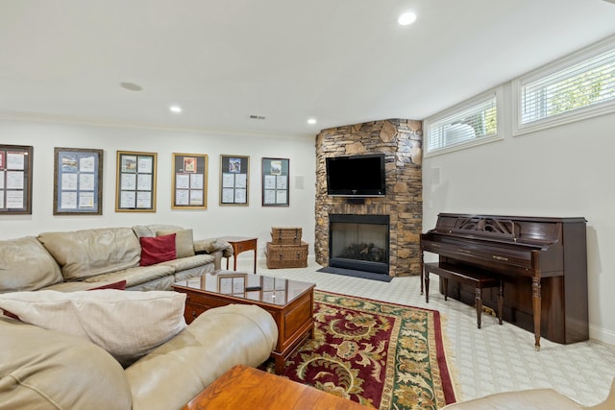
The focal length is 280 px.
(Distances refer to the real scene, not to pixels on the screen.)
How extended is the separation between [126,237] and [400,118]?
4196 millimetres

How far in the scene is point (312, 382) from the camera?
5.80 ft

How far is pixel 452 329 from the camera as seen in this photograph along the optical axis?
254cm

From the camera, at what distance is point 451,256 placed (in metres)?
2.97

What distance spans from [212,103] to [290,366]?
338 centimetres

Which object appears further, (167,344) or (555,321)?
(555,321)

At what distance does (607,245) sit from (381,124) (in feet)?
9.98

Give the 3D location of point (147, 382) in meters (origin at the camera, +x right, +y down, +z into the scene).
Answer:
(-0.47, 0.52, 0.80)

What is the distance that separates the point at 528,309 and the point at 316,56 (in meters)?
3.07

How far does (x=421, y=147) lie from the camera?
4477 mm

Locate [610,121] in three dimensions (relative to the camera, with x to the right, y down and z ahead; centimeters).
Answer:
(251, -69, 228)

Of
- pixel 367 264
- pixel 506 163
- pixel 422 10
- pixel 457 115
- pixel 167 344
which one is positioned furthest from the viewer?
pixel 367 264

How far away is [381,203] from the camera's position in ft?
14.8

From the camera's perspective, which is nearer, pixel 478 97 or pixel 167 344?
pixel 167 344

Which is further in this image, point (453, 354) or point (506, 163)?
point (506, 163)

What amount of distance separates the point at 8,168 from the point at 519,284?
6.95 metres

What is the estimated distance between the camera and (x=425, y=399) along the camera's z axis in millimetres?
1633

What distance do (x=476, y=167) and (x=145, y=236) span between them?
167 inches

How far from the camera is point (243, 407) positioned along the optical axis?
2.58ft

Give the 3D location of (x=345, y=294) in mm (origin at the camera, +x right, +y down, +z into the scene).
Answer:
(481, 1133, 3494)

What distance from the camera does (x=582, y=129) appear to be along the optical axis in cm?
244

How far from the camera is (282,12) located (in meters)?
2.04

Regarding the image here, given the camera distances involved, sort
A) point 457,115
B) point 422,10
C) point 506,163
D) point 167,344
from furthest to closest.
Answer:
point 457,115 → point 506,163 → point 422,10 → point 167,344
